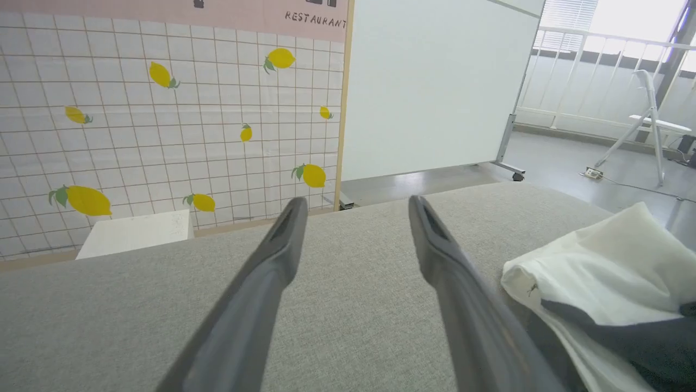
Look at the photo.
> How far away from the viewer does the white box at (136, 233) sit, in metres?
0.647
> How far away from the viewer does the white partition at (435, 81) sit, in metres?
1.211
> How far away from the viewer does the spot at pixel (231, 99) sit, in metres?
0.696
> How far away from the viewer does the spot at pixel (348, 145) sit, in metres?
1.130
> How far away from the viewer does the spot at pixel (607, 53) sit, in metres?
2.707
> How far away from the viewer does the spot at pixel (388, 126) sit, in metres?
1.194
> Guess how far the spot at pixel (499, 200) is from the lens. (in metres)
0.482
